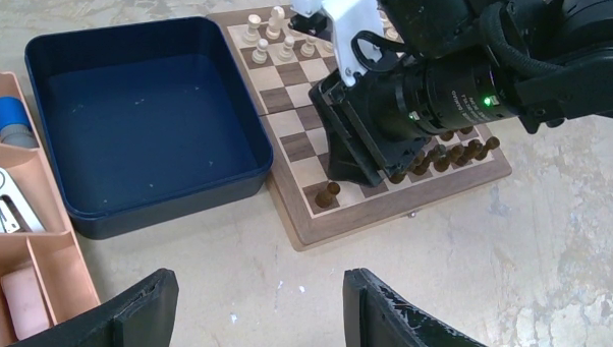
[request] Who's closer to the camera, the point at <453, 44> or the point at <87, 148>? Reply in plain English.
[reply] Looks like the point at <453, 44>.
[request] how far away is the point at <489, 247> from the camera in this shot
Reply in plain English.
[reply] Roughly 50.3 cm from the viewpoint.
[request] If you measured straight from the point at <87, 148> to the point at <231, 101> with a ruler, what would you get? Reply in plain English.
[reply] Best guess: 15.5 cm.
[request] Estimate, in the real 3D scene, the distance from the point at <453, 44> to the point at <271, 11>. Reply in plain English.
[reply] Around 31.5 cm, point to point.
[request] If I'm looking through this camera, how far away is the point at <271, 11>? Reply in plain English.
[reply] 52.8 cm.
[request] Estimate, in the real 3D scene, the distance from the point at <377, 93> to the point at <489, 247>. Reply in plain English.
[reply] Roughly 27.0 cm in a straight line.
